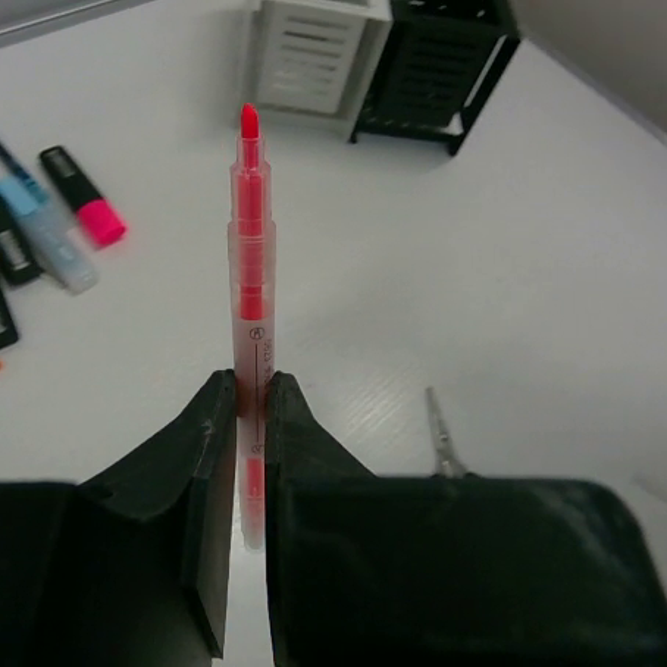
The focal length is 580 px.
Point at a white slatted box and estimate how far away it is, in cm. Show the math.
Pixel: (318, 27)
Opposite edges: (244, 42), (380, 50)
Span in the image = √((380 − 244)² + (50 − 42)²) = 136 px
Actual span ≈ 11.0 cm
Distance from the camera = focal length × actual span / span in the image = 580 × 11.0 / 136 = 46.9 cm
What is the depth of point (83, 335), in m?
0.404
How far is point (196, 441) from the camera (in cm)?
9.7
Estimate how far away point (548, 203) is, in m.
0.546
